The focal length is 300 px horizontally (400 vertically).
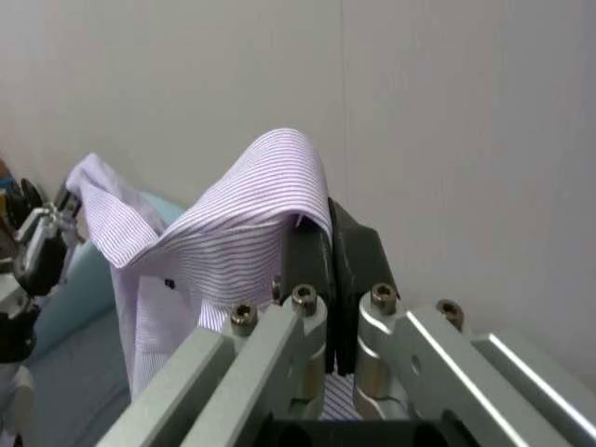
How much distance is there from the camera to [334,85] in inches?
28.07

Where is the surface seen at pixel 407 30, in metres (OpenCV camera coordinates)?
(0.218, -0.285, 0.584)

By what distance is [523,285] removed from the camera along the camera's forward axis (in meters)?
0.607

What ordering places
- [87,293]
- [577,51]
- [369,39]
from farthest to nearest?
[87,293] → [369,39] → [577,51]

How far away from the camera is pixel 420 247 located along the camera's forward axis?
728 mm

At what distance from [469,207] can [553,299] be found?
199 mm

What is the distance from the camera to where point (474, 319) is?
70.5 centimetres

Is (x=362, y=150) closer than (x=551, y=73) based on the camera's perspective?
No

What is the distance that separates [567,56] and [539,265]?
284 mm

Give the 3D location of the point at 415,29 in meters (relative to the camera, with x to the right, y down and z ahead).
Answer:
(0.231, -0.283, 0.576)

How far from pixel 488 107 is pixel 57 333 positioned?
1.606m

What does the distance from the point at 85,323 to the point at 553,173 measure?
5.426 ft

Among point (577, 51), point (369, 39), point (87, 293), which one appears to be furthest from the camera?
point (87, 293)

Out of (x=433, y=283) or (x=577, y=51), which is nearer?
(x=577, y=51)

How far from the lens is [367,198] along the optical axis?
0.773m

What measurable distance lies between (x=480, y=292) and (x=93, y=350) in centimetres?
138.7

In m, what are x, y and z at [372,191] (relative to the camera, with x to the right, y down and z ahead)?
(0.194, -0.065, 0.756)

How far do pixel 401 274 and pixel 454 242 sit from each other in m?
0.153

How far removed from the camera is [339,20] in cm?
65.3

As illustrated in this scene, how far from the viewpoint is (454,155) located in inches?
23.98

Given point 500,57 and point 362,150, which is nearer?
point 500,57

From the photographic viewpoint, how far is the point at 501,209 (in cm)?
58.8

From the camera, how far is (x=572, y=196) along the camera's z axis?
0.512 meters
